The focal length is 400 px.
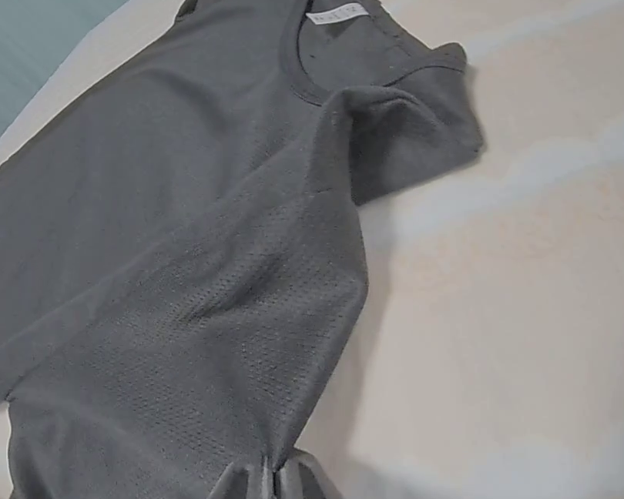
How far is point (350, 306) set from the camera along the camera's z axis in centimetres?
10.8

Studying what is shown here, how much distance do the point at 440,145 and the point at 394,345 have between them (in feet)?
0.216

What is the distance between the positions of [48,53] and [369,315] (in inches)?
94.28

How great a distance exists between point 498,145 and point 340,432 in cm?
9.6

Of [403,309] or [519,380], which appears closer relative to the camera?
[519,380]

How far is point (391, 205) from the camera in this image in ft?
0.414

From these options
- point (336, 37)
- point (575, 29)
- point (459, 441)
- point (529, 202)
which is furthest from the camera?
point (336, 37)

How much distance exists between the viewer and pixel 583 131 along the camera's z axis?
106mm

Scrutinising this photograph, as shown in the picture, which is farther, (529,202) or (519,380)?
(529,202)

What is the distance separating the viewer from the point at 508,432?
0.261 feet

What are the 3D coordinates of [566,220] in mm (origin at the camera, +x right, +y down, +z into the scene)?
(66, -7, 96)

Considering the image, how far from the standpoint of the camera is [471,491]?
77mm

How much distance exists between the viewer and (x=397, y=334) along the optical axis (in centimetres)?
10.3

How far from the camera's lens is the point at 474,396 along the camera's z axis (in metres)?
0.087

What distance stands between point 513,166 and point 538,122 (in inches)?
0.78

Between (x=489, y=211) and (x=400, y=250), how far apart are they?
1.09 inches

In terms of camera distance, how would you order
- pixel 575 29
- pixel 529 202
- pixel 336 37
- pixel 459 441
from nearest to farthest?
pixel 459 441 < pixel 529 202 < pixel 575 29 < pixel 336 37

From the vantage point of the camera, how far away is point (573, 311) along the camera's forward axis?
0.278ft

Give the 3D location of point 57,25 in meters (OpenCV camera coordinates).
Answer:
(-1.250, -1.136, 1.596)

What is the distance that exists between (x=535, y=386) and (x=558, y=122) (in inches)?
3.14

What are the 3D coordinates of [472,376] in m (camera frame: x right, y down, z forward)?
(0.038, 0.029, 0.089)

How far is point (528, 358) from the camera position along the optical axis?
85mm

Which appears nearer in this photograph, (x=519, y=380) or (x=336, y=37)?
(x=519, y=380)
